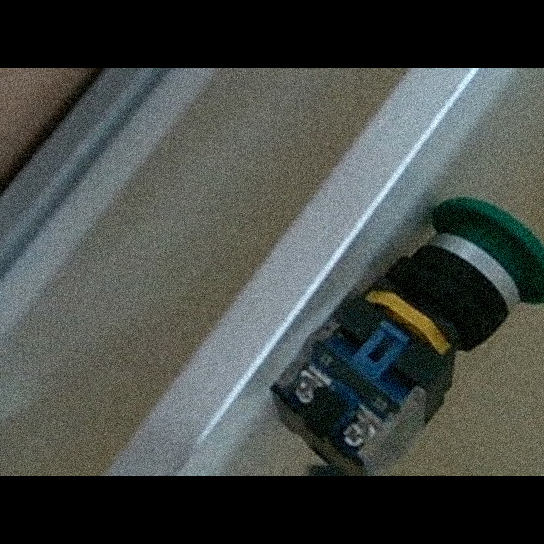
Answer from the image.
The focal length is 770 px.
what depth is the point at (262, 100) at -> ~22.1 cm
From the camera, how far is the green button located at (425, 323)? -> ~19.0 cm
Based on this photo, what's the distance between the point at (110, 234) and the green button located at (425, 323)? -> ~8.3 cm
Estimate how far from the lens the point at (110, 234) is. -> ~20.4 cm
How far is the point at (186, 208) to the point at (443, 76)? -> ~7.8 cm
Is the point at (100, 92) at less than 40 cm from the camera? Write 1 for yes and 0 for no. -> 1
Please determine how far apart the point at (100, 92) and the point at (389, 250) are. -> ~8.6 cm
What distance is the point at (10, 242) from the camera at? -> ~19.6 cm
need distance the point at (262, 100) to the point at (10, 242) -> ~8.1 cm
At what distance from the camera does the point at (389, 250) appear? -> ~19.2 cm
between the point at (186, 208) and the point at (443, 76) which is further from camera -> The point at (186, 208)
